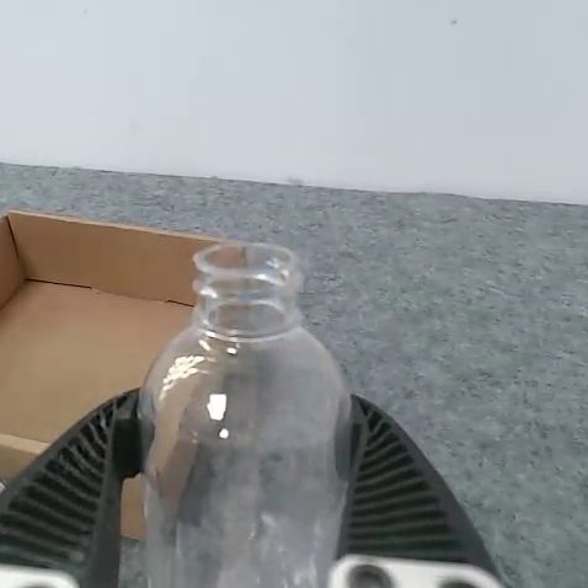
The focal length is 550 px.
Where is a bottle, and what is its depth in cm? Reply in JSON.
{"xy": [244, 404], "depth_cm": 11.2}
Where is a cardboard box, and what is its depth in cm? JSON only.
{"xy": [71, 304], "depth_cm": 34.9}
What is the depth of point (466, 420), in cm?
28.0
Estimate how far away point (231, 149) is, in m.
0.458
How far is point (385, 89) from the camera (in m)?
0.408
